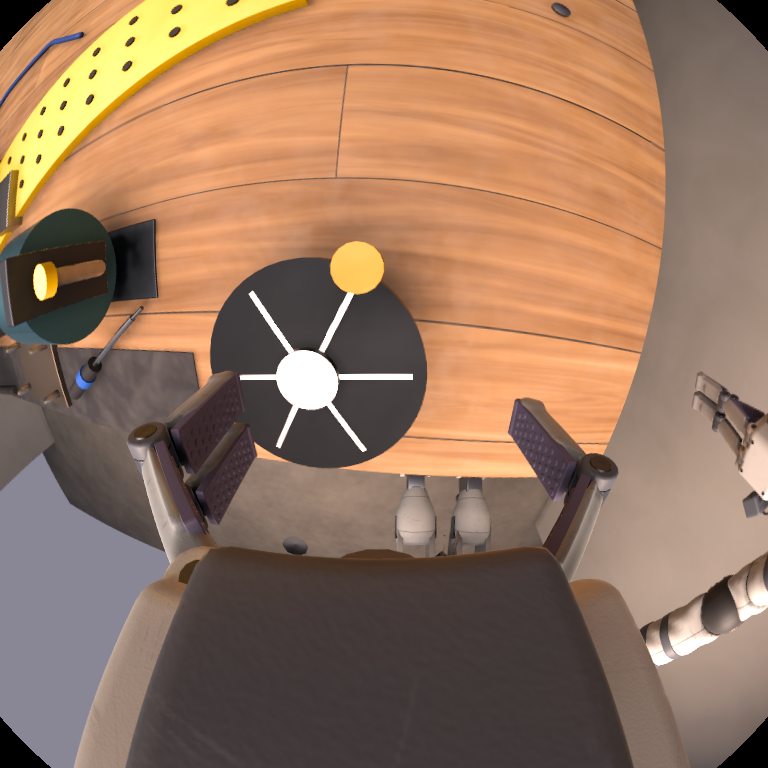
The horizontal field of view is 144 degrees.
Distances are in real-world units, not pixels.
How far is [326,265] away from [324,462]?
0.167 m

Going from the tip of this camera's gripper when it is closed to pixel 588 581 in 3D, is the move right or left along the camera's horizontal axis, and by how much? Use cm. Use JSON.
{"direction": "right", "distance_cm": 3.5}

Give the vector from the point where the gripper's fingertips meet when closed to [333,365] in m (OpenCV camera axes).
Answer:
(-0.035, -0.028, 0.090)

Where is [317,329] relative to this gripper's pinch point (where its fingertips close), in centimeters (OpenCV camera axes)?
(-4.6, -5.4, 8.4)

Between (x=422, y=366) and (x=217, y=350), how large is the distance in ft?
0.543

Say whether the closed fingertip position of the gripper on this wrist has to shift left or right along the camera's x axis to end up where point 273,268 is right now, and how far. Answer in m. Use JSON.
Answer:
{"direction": "left", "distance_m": 0.077}

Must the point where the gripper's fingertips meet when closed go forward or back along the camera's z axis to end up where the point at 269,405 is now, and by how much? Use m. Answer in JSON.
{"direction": "forward", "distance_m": 0.112}

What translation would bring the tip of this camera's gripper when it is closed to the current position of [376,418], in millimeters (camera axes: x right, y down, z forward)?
(-4, 13, 112)

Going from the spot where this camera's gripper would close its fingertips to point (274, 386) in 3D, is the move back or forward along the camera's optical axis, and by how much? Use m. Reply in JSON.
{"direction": "forward", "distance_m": 0.104}

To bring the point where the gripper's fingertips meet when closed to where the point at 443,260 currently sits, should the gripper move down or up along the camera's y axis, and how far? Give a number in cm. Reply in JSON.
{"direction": "up", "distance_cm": 13.4}

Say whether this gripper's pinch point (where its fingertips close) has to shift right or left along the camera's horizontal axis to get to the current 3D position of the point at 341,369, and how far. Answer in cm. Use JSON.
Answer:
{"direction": "left", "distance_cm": 3.0}

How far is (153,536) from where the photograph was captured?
187.6 cm

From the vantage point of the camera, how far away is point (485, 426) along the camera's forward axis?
1.153 feet

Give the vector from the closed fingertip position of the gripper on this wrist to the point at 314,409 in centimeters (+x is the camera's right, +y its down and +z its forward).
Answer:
(-5.4, 0.6, 11.1)

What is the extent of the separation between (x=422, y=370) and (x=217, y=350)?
0.166 meters

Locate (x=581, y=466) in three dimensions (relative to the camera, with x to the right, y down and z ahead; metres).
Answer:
(0.065, 0.027, 0.084)

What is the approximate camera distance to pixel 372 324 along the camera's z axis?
213mm

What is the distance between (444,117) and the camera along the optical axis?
21.4cm

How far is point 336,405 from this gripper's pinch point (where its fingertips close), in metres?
0.114

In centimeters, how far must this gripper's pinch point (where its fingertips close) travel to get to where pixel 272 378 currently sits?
13.5
